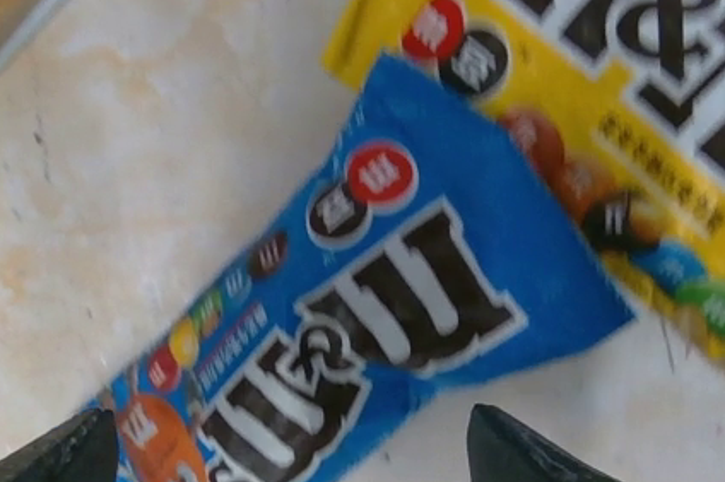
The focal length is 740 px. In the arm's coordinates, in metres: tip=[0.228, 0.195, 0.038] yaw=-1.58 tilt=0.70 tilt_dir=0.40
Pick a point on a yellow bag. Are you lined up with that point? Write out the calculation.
Yellow bag: at (715, 129)
Where the gripper would land, going straight down: (297, 417)
Error right in the picture ≈ 0.070 m
Error up in the picture ≈ 0.058 m
Picture right, in the arm's axes = (cos(yaw), sin(yaw)) = (cos(-1.58), sin(-1.58)) = (-0.009, -1.000)
Picture up, in the arm's axes = (-sin(yaw), cos(yaw)) = (1.000, -0.009)
Move = error right * picture right + error up * picture up = 0.070 * (-0.009, -1.000) + 0.058 * (1.000, -0.009) = (0.057, -0.071) m
New position = tip + move = (0.228, 0.195) + (0.057, -0.071) = (0.285, 0.124) m
Length of the move = sqrt(0.057^2 + (-0.071)^2) = 0.091 m
Lined up (within 0.02 m)? 0.091 >= 0.02, so no
